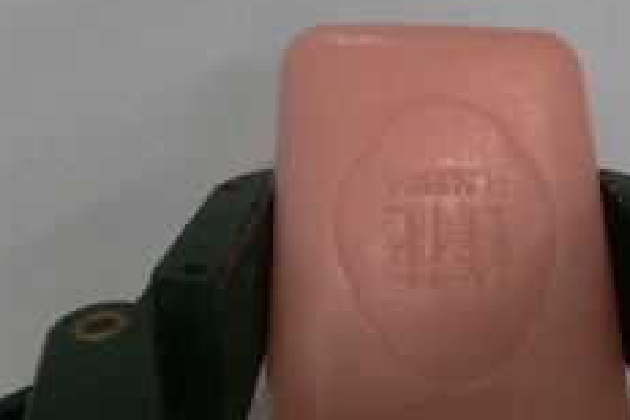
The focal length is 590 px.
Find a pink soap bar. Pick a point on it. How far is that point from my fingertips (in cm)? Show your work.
Where the fingertips would meet: pixel (421, 219), depth ~ 11.4 cm
Pink soap bar: pixel (454, 263), depth ~ 7.3 cm
Ahead = object depth - fingertip depth = 7.3 - 11.4 = -4.1 cm
Right of the fingertips ~ 0.1 cm
Down from the fingertips ~ 0.3 cm
Straight-line distance = sqrt(ahead**2 + right**2 + down**2) = sqrt((-4.1)**2 + 0.1**2 + 0.3**2) = 4.1 cm
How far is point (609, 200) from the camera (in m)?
0.086
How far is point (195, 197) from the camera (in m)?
0.128
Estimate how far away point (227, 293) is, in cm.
6.7
